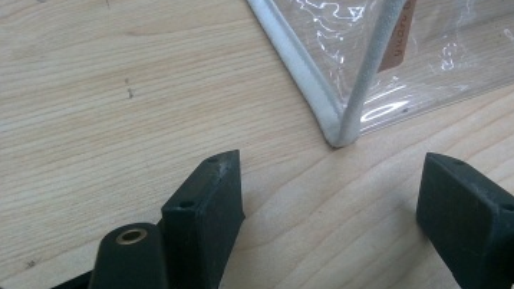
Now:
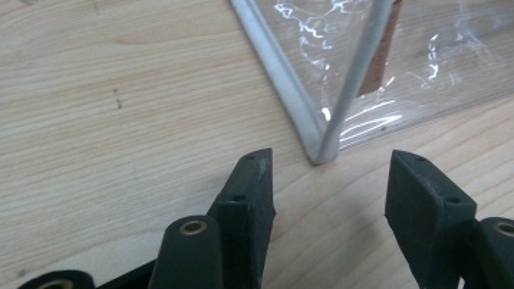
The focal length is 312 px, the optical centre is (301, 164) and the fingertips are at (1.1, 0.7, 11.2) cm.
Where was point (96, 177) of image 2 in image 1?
[108, 166]
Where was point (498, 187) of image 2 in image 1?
out of view
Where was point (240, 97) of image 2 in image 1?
[254, 82]
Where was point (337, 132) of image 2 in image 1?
[356, 113]
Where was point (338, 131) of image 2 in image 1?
[358, 112]
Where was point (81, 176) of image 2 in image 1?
[92, 165]
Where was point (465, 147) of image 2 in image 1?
[494, 127]
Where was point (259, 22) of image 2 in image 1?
[271, 8]
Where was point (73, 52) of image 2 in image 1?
[85, 45]
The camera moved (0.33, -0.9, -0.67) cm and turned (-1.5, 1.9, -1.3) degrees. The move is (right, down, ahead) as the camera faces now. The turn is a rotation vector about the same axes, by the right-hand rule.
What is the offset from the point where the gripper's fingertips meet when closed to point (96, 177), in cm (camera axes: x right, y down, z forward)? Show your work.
Match in image 1: (108, 166)
Lens distortion: small
Without the rotation = (108, 166) rotated by (1.5, -1.9, 1.3) degrees = (93, 153)
Parallax in y = 153 - 177 = -24 px
Pixels from centre = 153 - 164 = -11 px
Depth = (focal length * move down - pixels from centre * move ahead) / parallax = (312 * (-0.9) - (-11) * (-0.67)) / (-24) = (-280.8 - 7.37) / (-24) = -288.17 / (-24) = 12.0 cm
Right of the camera = (x - centre x) * depth / focal length = (96 - 301) * 12.0 / 312 = -7.9 cm
Down from the camera = (y - centre y) * depth / focal length = (177 - 164) * 12.0 / 312 = 0.5 cm
From the fingertips = (right, down, depth) - fingertips = (-7.9, 0.5, 12.0) - (1.1, 0.7, 11.2) = (-9.0, -0.2, 0.8) cm
Between the fingers? no
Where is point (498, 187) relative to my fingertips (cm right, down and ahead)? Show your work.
Match in image 1: out of view, so can't triangulate
Depth by eye ≈ 12.3 cm
Right of the camera = (x - centre x) * depth / focal length = (498 - 301) * 12.3 / 312 = 7.8 cm
Down from the camera = (y - centre y) * depth / focal length = (187 - 164) * 12.3 / 312 = 0.9 cm
From the fingertips = (right, down, depth) - fingertips = (7.8, 0.9, 12.3) - (1.1, 0.7, 11.2) = (6.7, 0.2, 1.1) cm
Between the fingers? no
